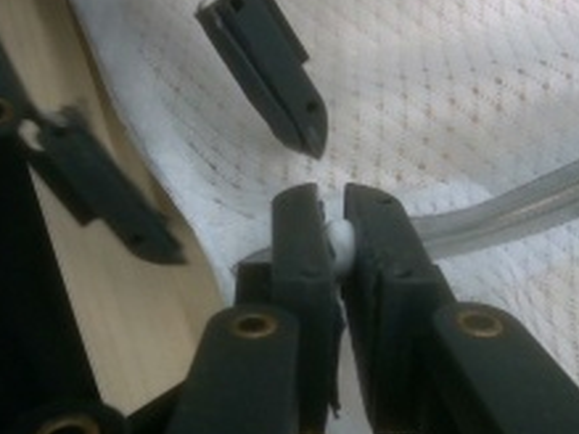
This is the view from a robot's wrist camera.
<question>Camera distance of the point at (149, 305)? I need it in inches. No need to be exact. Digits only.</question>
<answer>5</answer>
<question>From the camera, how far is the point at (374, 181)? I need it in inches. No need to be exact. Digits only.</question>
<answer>6</answer>
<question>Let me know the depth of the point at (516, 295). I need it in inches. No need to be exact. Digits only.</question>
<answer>5</answer>
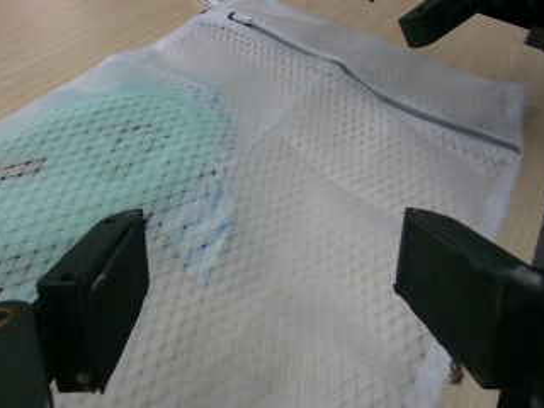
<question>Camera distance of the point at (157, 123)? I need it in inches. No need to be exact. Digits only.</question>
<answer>8</answer>
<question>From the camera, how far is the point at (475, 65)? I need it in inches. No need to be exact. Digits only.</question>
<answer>14</answer>
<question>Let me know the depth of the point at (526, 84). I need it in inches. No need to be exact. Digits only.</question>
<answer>13</answer>
